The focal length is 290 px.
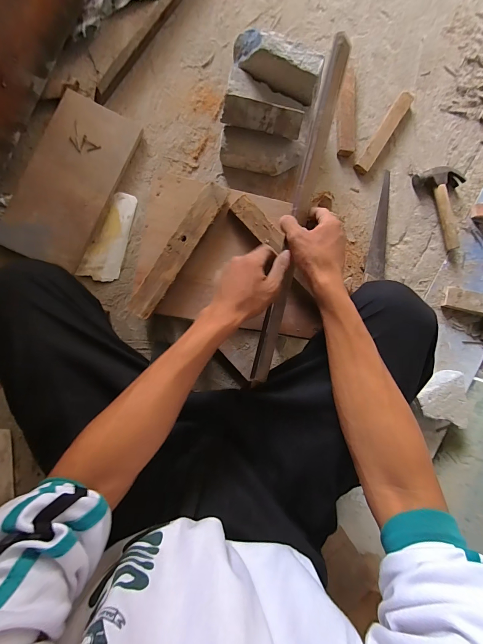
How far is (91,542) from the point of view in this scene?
236 mm

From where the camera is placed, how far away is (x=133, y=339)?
674 mm

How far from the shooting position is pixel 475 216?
0.774 metres

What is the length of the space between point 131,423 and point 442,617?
287 mm

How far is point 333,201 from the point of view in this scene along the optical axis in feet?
2.458

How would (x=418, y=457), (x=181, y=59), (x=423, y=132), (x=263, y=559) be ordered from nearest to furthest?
(x=418, y=457)
(x=263, y=559)
(x=181, y=59)
(x=423, y=132)

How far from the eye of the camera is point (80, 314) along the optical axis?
1.371ft

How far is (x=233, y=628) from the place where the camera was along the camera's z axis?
19.4cm

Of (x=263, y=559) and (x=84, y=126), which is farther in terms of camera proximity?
(x=84, y=126)

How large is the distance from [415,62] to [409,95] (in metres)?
0.121

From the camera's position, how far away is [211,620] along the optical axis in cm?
20.2

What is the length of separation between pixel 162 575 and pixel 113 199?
68.8 centimetres

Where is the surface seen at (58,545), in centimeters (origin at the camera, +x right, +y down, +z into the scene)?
(-13.1, 16.0, 21.0)

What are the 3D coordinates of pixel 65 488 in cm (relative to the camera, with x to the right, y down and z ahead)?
(-14.7, 13.9, 24.5)

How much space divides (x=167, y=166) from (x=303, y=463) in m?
0.687

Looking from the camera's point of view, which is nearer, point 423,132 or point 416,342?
point 416,342

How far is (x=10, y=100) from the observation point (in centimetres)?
61.2

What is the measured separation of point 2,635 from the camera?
0.176 metres

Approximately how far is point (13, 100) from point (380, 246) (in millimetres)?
883

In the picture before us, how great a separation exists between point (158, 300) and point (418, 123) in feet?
2.768

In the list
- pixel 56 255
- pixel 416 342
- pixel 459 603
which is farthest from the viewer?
pixel 56 255

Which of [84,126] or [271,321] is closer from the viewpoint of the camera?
[271,321]

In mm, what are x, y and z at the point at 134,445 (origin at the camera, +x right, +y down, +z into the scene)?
(-108, 124, 295)
